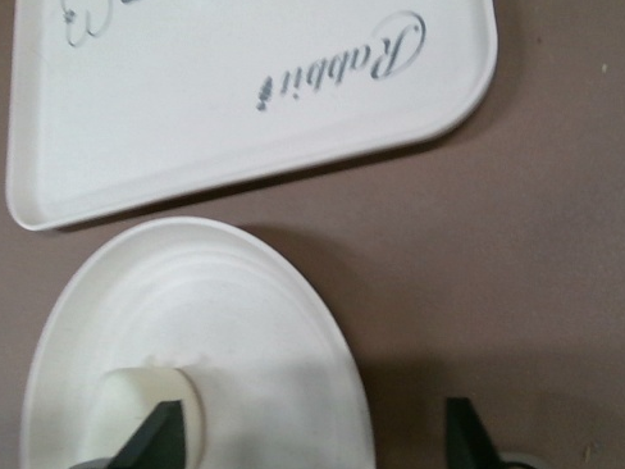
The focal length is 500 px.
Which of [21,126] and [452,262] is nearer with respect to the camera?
[452,262]

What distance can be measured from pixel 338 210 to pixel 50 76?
0.792ft

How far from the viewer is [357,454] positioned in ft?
0.611

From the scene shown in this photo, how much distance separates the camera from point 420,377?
0.623 feet

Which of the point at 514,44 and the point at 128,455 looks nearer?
the point at 128,455

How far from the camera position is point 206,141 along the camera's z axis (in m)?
0.256

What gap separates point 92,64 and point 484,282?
0.270 m

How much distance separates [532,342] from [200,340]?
14.9 centimetres

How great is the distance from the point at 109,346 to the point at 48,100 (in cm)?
17.6

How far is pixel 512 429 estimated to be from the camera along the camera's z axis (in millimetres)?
171

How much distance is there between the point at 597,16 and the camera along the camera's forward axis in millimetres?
173

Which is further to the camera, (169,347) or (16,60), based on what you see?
(16,60)

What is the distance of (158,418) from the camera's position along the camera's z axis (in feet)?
0.464

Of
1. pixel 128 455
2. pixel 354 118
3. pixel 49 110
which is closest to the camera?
pixel 128 455

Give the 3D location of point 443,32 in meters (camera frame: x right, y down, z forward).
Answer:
(0.054, -0.083, 0.199)

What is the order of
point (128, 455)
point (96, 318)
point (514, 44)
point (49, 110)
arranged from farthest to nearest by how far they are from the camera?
point (49, 110)
point (96, 318)
point (514, 44)
point (128, 455)

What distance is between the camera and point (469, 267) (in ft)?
0.609

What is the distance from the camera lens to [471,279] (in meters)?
0.185

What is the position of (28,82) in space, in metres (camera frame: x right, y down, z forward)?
(-0.192, -0.103, 0.348)

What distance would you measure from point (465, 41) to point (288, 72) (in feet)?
0.275

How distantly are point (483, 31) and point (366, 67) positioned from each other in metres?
0.051

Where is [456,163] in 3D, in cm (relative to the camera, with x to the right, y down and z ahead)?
(5.7, -2.8, 19.3)

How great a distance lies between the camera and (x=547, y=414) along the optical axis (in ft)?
0.543
